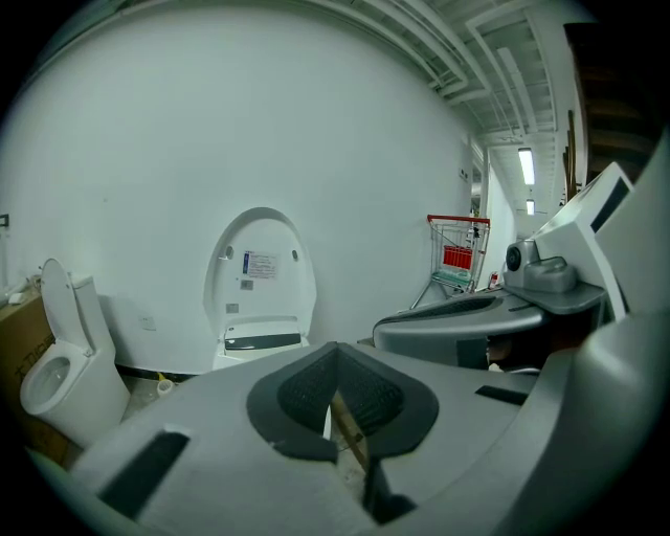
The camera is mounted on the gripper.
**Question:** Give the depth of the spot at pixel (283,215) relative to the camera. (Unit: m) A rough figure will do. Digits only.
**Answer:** 0.61

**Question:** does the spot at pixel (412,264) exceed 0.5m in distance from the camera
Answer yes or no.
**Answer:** yes

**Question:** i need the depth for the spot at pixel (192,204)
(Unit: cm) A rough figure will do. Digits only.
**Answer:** 50

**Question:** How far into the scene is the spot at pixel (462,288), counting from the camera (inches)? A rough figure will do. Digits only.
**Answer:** 41

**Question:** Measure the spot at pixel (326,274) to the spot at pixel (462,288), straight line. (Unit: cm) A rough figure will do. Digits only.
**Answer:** 107

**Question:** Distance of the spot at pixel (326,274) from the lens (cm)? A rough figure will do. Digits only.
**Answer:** 84

